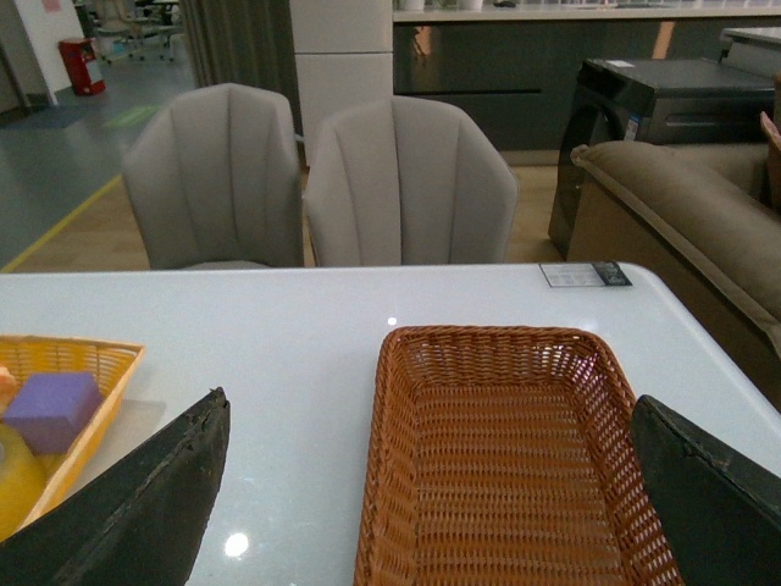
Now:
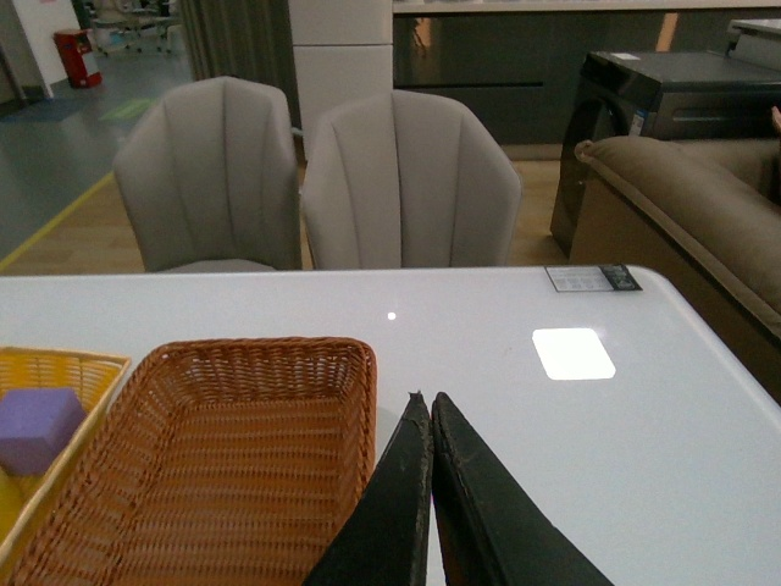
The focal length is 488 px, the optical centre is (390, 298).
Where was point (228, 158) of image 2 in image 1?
[233, 161]
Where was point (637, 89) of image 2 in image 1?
[632, 96]
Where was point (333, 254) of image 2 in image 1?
[336, 255]
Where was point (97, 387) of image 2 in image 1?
[112, 373]
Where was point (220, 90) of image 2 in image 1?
[225, 97]
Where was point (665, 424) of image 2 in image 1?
hidden
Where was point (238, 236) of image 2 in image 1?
[242, 238]
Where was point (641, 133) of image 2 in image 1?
[635, 138]
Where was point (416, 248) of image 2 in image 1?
[416, 249]
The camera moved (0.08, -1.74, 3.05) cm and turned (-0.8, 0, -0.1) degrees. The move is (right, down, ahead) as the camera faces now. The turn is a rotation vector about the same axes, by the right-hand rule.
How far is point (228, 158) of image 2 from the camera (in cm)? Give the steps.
In image 1: (233, 161)
Lens distortion: small
Corrected for the turn = (233, 161) rotated by (0.8, 0, 0.1) degrees = (233, 153)
Parallax in x = 233 − 228 = 5 px, too small to triangulate
Estimated depth ≈ 118.7 cm
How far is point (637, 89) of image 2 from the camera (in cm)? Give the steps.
In image 1: (632, 96)
Lens distortion: small
Corrected for the turn = (632, 96) rotated by (0.8, 0, 0.1) degrees = (634, 88)
Parallax in x = 634 − 637 = -3 px, too small to triangulate
Estimated depth ≈ 163.4 cm
